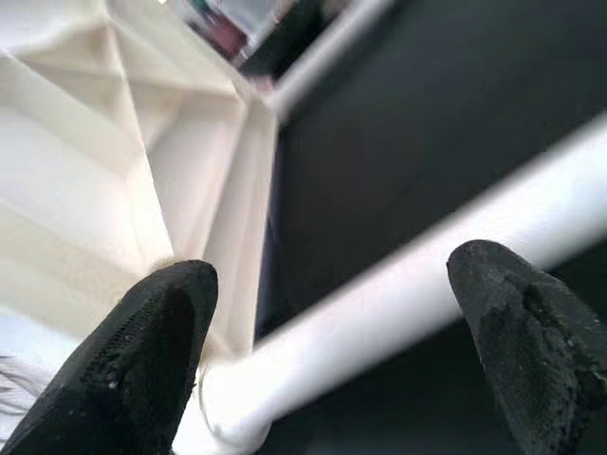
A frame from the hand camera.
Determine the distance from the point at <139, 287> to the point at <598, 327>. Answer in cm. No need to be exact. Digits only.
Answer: 8
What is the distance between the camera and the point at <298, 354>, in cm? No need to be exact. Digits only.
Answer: 18
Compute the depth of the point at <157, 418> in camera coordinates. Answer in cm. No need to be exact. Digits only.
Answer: 7
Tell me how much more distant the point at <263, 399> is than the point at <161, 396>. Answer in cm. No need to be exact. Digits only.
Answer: 11
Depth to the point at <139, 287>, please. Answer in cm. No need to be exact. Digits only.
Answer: 8
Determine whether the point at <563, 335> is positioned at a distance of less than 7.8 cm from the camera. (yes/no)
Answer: Yes.
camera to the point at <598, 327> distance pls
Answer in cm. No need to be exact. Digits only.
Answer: 6
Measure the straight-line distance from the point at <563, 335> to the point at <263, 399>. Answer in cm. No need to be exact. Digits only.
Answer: 15
